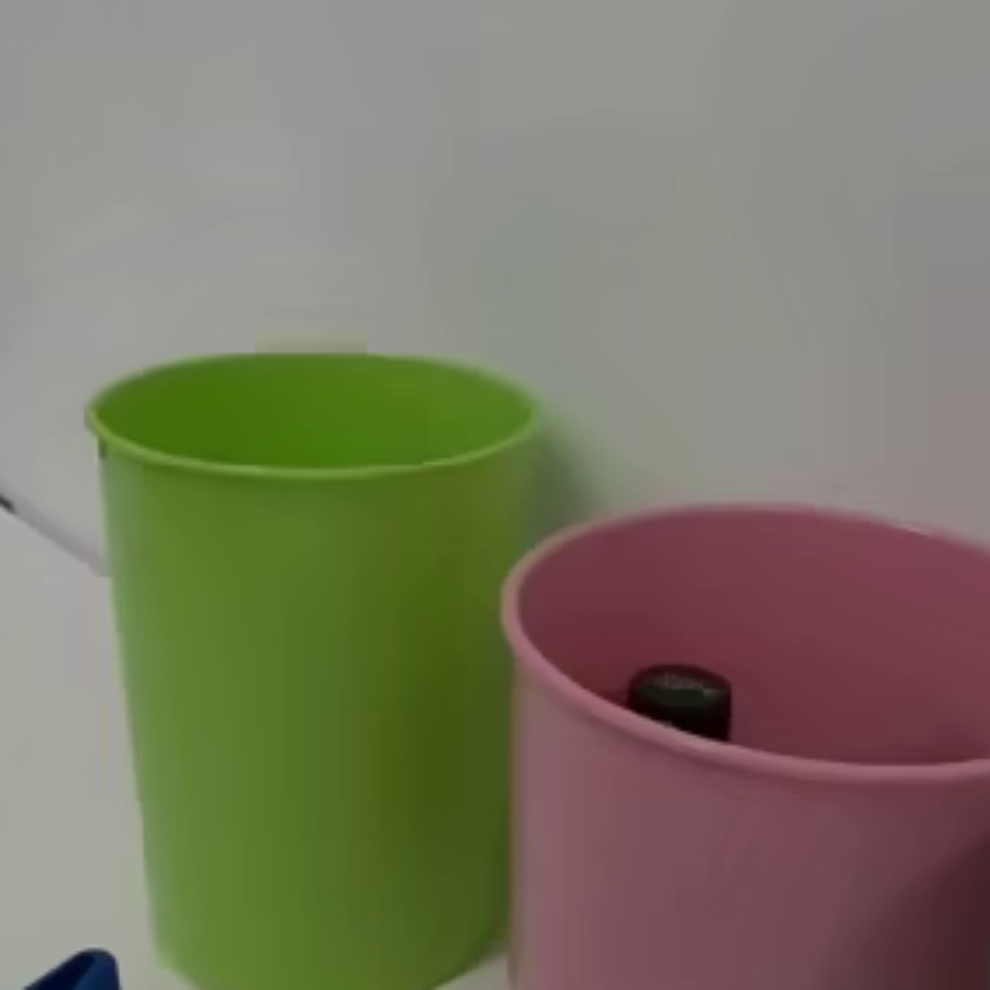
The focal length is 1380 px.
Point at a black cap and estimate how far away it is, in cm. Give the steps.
Position in the image: (683, 697)
Edges: (631, 679), (727, 711)
Size in pixels = √((727 − 631)² + (711 − 679)²) = 101 px
Physical size ≈ 3.2 cm
Distance from the camera = focal length × physical size ÷ size in pixels = 1380 × 3.2 ÷ 101 = 43.7 cm
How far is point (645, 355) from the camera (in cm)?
51.6
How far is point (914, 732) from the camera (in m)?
0.433
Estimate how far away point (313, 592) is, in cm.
45.6
